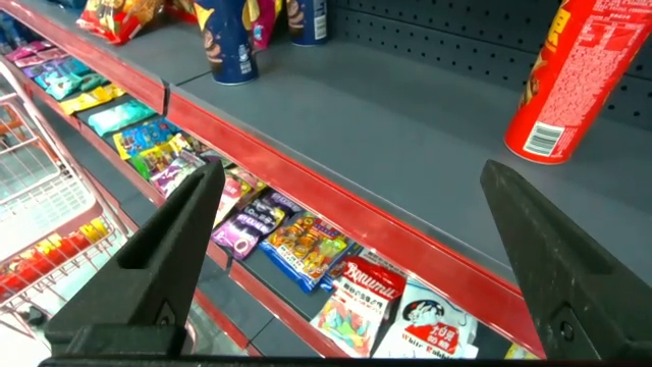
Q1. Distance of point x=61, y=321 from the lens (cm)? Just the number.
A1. 6.6

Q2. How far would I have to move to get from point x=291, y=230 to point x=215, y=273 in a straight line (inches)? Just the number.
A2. 22.1

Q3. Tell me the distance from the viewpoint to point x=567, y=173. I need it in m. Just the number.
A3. 0.330

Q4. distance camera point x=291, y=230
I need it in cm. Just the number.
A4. 75.1

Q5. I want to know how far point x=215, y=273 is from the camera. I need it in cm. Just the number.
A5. 117.3

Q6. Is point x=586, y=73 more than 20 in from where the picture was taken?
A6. no

